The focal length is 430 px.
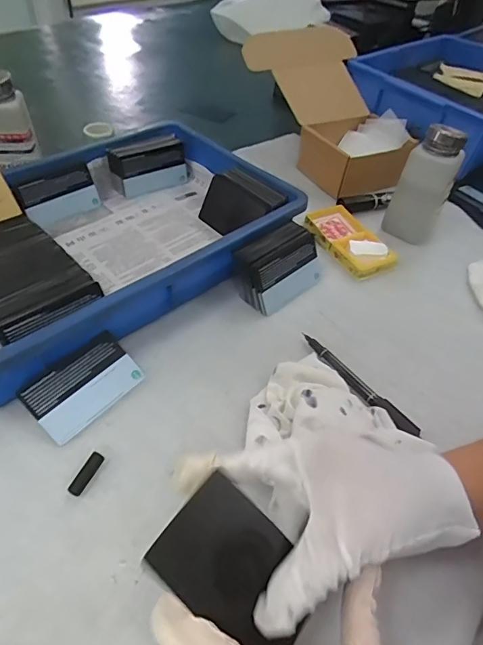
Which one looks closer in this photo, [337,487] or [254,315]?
[337,487]

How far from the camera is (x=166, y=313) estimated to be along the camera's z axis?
0.41 meters

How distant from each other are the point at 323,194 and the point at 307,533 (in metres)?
0.47

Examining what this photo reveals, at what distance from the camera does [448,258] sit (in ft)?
1.65

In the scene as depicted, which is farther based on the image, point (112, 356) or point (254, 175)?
point (254, 175)

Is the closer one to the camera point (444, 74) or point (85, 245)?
point (85, 245)

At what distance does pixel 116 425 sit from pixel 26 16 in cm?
134.2

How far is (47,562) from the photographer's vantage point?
0.892ft

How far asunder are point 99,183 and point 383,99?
1.391ft

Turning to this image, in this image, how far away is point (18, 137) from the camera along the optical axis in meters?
0.50

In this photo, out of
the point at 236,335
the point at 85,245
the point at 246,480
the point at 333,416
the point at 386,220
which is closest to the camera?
the point at 246,480

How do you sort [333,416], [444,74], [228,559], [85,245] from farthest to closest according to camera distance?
[444,74]
[85,245]
[333,416]
[228,559]

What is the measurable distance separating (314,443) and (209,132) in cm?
62.9

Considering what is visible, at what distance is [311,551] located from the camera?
0.21 m

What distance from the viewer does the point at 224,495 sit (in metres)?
0.21

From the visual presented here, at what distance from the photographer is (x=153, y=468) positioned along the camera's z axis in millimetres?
320

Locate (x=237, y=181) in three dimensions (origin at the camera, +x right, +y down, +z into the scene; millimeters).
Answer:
(-4, -156, 482)

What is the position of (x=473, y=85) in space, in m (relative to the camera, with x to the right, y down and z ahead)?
(0.413, -0.421, 0.769)

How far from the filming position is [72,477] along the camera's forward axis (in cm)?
30.7

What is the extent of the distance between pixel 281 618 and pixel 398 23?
99.2 centimetres

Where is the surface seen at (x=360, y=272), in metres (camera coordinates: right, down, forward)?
(0.128, -0.054, 0.466)

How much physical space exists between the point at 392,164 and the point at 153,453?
461mm

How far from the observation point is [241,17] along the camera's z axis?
896mm
